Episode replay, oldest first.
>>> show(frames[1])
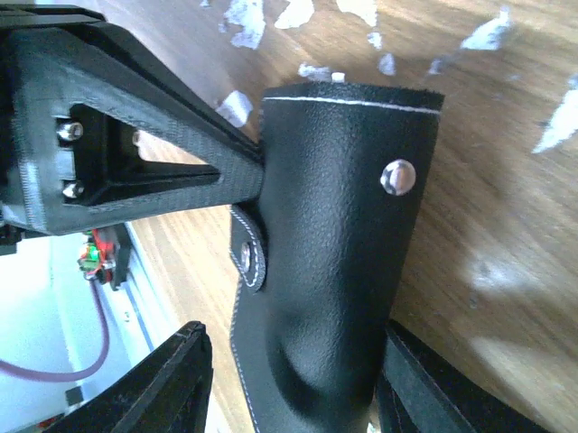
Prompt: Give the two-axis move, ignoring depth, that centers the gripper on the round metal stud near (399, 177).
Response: Slide 2.2 centimeters right and 4.7 centimeters up.

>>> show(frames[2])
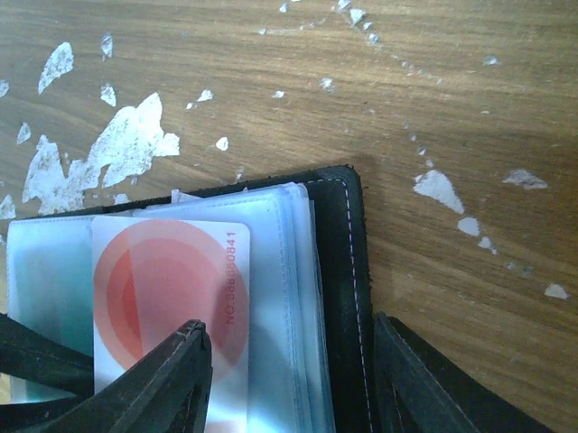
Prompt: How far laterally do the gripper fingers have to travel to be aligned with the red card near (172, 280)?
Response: It's 3.6 centimeters left.

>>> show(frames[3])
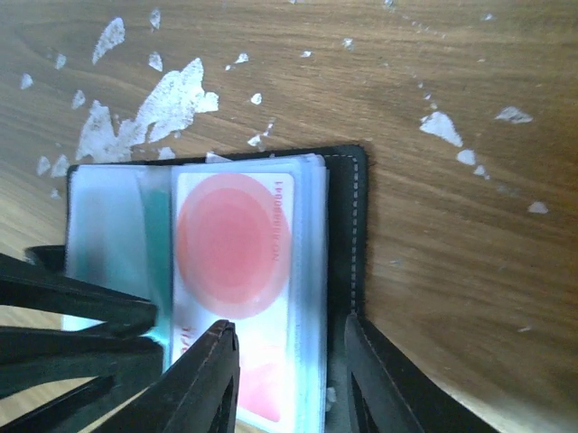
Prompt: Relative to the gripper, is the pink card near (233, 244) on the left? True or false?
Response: true

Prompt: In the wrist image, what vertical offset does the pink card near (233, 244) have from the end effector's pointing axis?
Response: 0.7 centimeters up in the wrist view.

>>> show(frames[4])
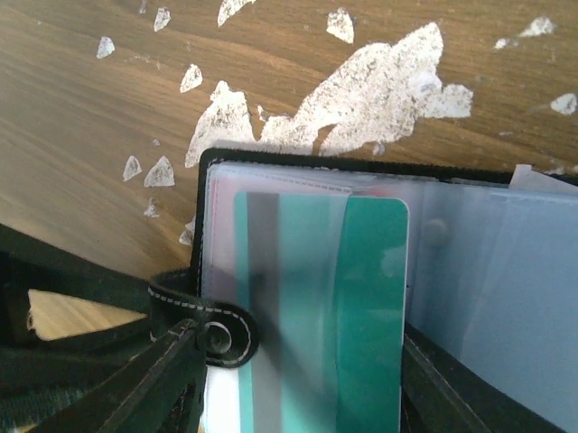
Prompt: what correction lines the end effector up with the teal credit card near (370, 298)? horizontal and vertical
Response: That's 1.8 centimeters right and 2.0 centimeters up.

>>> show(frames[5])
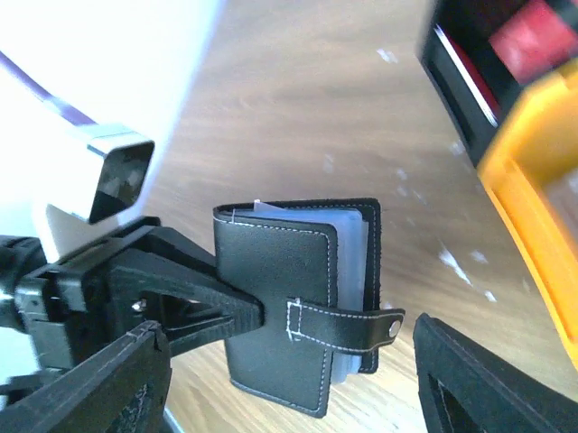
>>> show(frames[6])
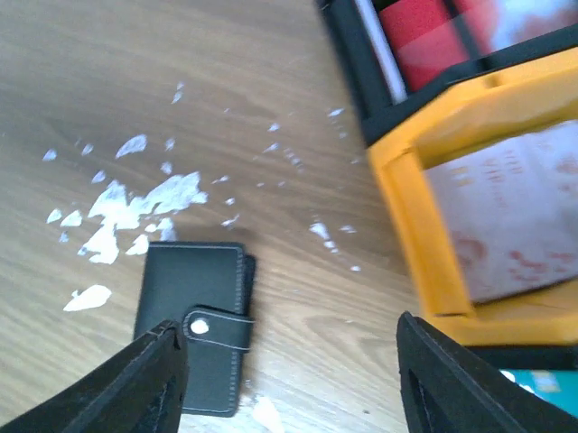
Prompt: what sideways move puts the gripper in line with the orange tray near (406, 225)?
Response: About 6.5 centimeters right, I think.

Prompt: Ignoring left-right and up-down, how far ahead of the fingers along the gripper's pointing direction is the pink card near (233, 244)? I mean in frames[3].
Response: Roughly 3.9 centimeters.

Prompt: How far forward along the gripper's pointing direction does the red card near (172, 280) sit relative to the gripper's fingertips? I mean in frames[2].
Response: The red card near (172, 280) is 1.6 centimeters ahead.

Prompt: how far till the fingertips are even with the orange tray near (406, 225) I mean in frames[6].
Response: Approximately 10.6 centimeters.

